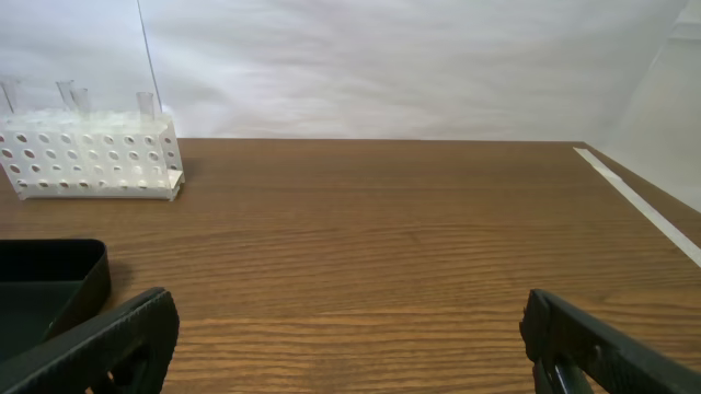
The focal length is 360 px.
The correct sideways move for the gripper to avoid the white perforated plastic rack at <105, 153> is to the right.
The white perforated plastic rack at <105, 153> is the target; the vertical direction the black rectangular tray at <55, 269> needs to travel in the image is up.
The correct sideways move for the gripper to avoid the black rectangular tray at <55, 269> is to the right.
